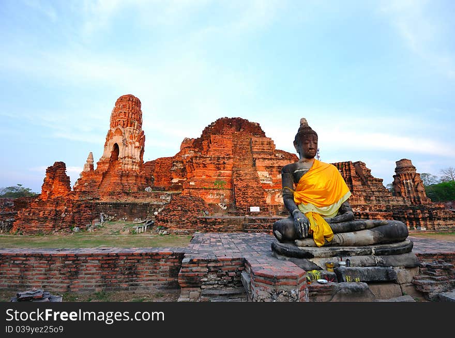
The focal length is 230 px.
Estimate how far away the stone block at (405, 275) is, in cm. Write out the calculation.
Edges: (394, 270), (418, 269)
Actual span ≈ 35.5 cm
Span in pixels = sqrt((418 - 394)^2 + (270 - 269)^2) = 24 px
Distance from the camera = focal length * actual span / span in pixels = 230 * 35.5 / 24 = 340.2 cm
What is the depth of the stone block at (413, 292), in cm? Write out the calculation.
Edges: (404, 283), (420, 301)
Actual span ≈ 34.8 cm
Span in pixels = sqrt((420 - 404)^2 + (301 - 283)^2) = 24 px
Distance from the camera = focal length * actual span / span in pixels = 230 * 34.8 / 24 = 333.5 cm
